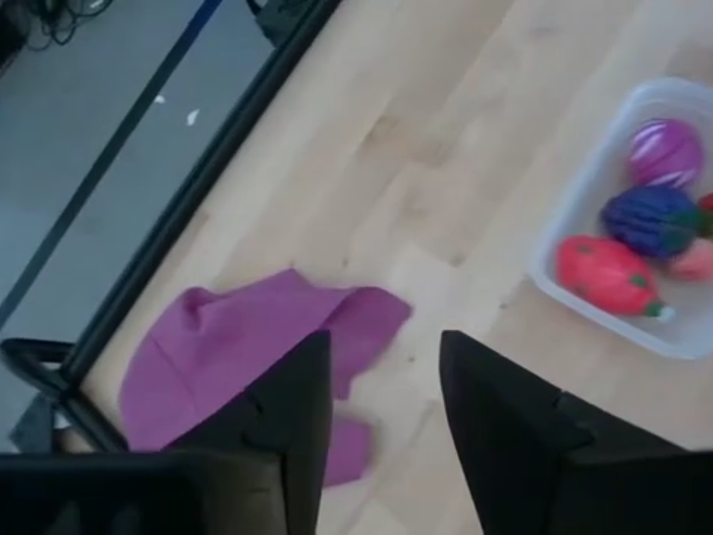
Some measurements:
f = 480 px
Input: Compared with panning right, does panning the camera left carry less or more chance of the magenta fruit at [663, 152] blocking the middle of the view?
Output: less
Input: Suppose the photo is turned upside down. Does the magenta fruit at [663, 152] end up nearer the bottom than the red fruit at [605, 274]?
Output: yes
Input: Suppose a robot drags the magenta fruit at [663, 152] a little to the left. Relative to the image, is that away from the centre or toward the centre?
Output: toward the centre
